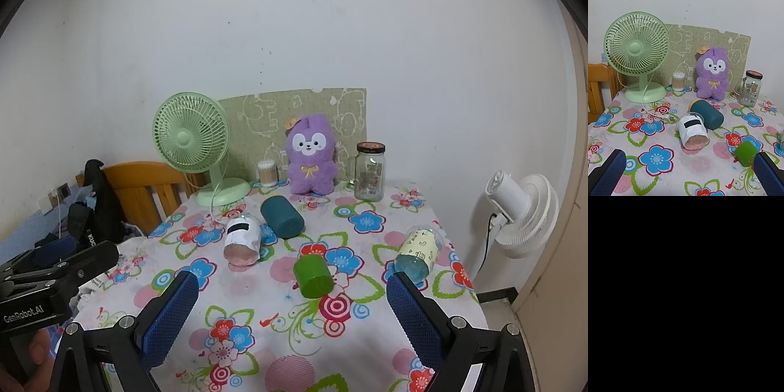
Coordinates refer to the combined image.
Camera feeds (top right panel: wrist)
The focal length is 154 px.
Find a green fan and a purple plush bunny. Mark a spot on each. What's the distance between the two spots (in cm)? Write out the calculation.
Green fan: pixel (637, 52), depth ≈ 42.0 cm
Purple plush bunny: pixel (713, 76), depth ≈ 59.1 cm
Gap in the image plane ≈ 25.3 cm
Depth gap = 59.1 − 42.0 = 17.1 cm
Straight-line distance = √(gap in the image plane² + depth gap²) = √(25.3² + 17.1²) = 30.5 cm
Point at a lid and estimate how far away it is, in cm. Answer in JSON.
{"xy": [754, 74], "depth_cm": 55.0}
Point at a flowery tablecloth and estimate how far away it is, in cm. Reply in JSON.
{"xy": [662, 184], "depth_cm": 28.1}
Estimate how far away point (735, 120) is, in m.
0.511
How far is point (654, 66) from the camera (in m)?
0.481
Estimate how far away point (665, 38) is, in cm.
43.8
